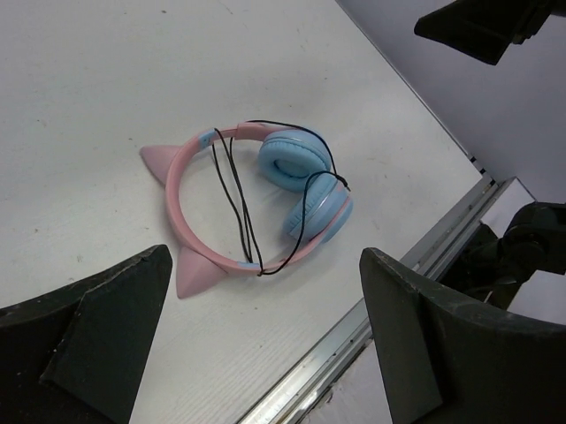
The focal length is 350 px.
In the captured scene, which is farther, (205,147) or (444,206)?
(444,206)

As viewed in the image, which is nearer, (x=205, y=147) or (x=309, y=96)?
(x=205, y=147)

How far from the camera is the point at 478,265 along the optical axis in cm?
49.4

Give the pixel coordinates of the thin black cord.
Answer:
(239, 189)

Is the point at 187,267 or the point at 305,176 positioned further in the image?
the point at 305,176

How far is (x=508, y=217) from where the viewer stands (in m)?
0.63

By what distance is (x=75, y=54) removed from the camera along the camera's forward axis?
401mm

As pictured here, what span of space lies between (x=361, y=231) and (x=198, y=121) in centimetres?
25.7

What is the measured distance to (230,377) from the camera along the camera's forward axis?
12.78 inches

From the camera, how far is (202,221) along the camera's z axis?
0.38 metres

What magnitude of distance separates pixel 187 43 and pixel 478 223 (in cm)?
53.9

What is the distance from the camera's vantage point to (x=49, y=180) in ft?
1.09

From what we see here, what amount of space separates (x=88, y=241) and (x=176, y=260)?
0.270 ft

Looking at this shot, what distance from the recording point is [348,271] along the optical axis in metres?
0.43

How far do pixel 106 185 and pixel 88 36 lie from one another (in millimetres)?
206

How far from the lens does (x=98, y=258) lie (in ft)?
1.05

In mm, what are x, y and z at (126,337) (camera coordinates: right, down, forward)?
(-48, 39, 109)

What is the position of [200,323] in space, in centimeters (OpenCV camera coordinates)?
(-7.3, 10.5, 33.4)
